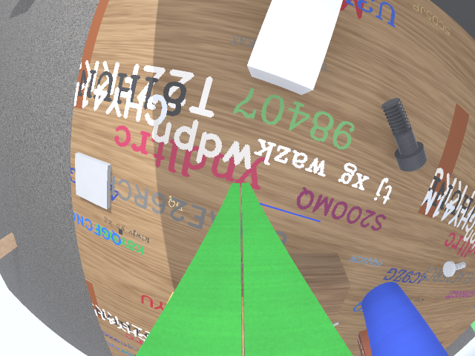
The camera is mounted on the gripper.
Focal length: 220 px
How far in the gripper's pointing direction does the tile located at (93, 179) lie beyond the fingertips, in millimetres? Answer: 62 millimetres
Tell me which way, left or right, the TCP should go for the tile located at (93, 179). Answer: left
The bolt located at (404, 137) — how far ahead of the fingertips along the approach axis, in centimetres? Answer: 3.6 centimetres
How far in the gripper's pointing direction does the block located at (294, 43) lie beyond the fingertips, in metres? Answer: 0.046 metres
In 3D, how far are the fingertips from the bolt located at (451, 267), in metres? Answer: 0.265 metres
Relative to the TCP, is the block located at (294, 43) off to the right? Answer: yes
